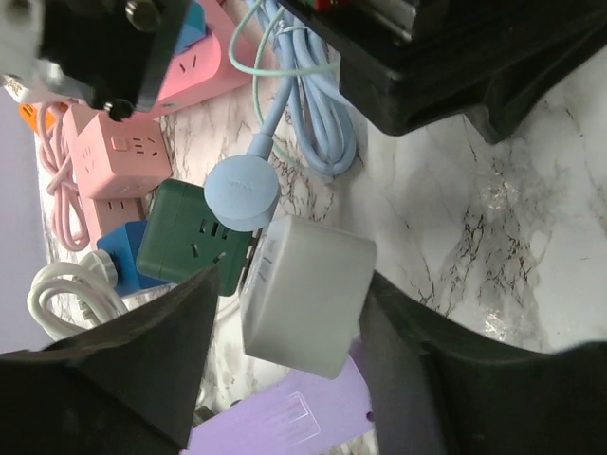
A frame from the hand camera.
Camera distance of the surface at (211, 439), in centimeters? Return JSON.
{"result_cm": 25.7}
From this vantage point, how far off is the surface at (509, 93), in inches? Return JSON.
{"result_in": 5.2}
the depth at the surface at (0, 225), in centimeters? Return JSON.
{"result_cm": 54.9}
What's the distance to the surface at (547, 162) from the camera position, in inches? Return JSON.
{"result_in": 7.0}
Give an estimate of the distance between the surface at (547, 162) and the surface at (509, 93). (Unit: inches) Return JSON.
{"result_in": 2.5}
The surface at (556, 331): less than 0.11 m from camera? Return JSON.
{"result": false}
